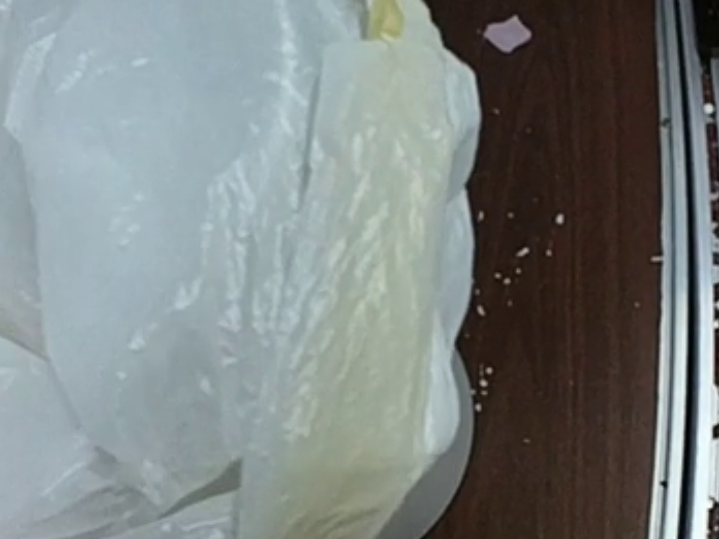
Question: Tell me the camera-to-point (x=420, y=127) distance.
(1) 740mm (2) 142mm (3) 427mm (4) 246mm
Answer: 2

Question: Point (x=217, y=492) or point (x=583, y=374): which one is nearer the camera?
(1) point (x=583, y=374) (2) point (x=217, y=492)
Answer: 2

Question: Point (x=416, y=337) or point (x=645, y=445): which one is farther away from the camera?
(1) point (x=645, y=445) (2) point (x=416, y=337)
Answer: 1

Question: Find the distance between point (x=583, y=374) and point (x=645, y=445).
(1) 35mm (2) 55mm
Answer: 2

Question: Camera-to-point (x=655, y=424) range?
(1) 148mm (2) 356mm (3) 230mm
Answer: 2

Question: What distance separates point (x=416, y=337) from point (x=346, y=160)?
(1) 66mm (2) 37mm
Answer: 2

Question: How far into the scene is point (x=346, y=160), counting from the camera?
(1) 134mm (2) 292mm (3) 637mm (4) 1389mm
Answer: 1

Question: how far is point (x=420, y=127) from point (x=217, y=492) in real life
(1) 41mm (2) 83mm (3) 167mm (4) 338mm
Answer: 2

